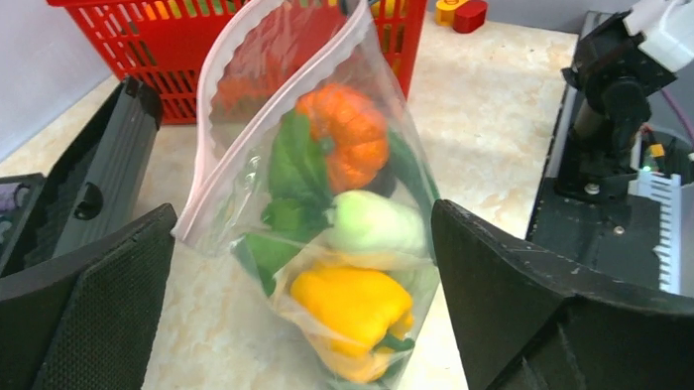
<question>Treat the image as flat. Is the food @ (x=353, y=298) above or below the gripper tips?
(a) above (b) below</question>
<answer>b</answer>
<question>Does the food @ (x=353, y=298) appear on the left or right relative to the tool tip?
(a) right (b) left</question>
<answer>a</answer>
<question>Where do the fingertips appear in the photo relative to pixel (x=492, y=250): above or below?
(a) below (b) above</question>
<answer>b</answer>
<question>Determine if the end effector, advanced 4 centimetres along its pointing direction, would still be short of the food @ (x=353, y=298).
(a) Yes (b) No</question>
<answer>b</answer>
